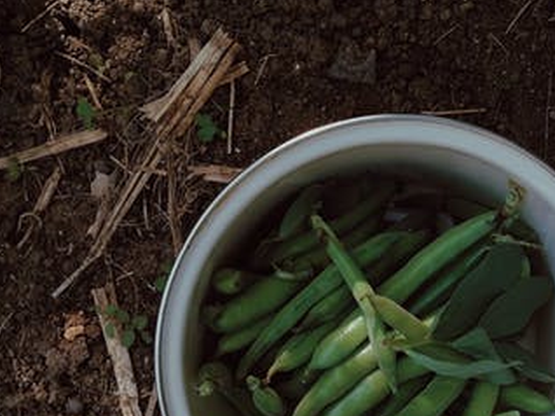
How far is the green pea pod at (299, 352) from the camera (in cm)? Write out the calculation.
Endpoints: (267, 383), (329, 321)
True span ≈ 5.0 cm
Span in pixels = √((329 − 267)² + (383 − 321)²) = 88 px
Focal length ≈ 880 px
Distance from the camera = focal length × true span / span in pixels = 880 × 5.0 / 88 = 50.0 cm
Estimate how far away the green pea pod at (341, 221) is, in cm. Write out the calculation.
Endpoints: (266, 245), (395, 187)
True span ≈ 8.3 cm
Span in pixels = √((395 − 266)² + (245 − 187)²) = 141 px
Distance from the camera = focal length × true span / span in pixels = 880 × 8.3 / 141 = 51.8 cm
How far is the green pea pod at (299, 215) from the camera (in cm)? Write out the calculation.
Endpoints: (317, 184), (282, 239)
True span ≈ 3.7 cm
Span in pixels = √((317 − 282)² + (239 − 184)²) = 65 px
Distance from the camera = focal length × true span / span in pixels = 880 × 3.7 / 65 = 50.1 cm
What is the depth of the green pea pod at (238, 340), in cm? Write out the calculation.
Endpoints: (217, 345), (267, 323)
True span ≈ 3.2 cm
Span in pixels = √((267 − 217)² + (345 − 323)²) = 55 px
Distance from the camera = focal length × true span / span in pixels = 880 × 3.2 / 55 = 51.2 cm
